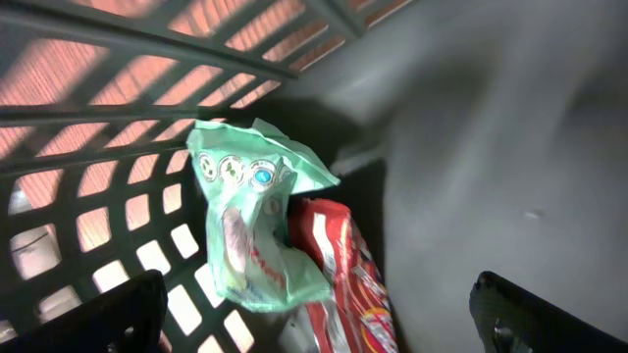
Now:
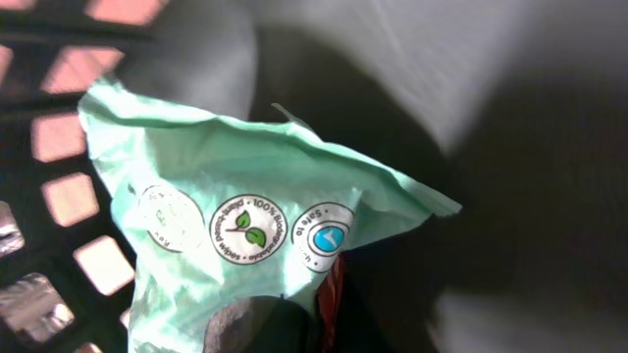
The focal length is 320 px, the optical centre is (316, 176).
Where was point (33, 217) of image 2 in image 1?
[159, 209]
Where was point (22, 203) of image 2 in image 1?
[156, 200]
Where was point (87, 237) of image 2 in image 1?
[179, 225]
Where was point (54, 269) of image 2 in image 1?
[165, 240]
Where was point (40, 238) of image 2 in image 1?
[160, 222]
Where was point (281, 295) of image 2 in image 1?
moved
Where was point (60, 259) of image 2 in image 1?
[168, 235]
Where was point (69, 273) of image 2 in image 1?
[171, 244]
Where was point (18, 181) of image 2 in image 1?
[157, 187]
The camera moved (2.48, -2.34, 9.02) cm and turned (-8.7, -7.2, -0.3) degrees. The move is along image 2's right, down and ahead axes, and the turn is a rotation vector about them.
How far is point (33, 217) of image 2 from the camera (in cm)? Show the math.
Same point in image 1: (159, 209)
Lens distortion: small
With the camera's turn undone = (159, 209) rotated by (8.7, 7.2, 0.3) degrees = (207, 159)
Parallax in x = 207 - 33 = 174 px
Pixels from centre = 207 - 316 = -109 px
Depth = (focal length · move right - pixels from centre · move ahead) / parallax = (320 · 2.48 - (-109) · 9.02) / 174 = (793.6 - (-983.18)) / 174 = 1776.78 / 174 = 10.2 cm
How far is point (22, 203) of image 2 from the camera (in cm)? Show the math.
Same point in image 1: (156, 200)
Lens distortion: small
With the camera's turn undone = (156, 200) rotated by (8.7, 7.2, 0.3) degrees = (204, 151)
Parallax in x = 204 - 22 = 182 px
Pixels from centre = 204 - 316 = -112 px
Depth = (focal length · move right - pixels from centre · move ahead) / parallax = (320 · 2.48 - (-112) · 9.02) / 182 = (793.6 - (-1010.24)) / 182 = 1803.84 / 182 = 9.9 cm
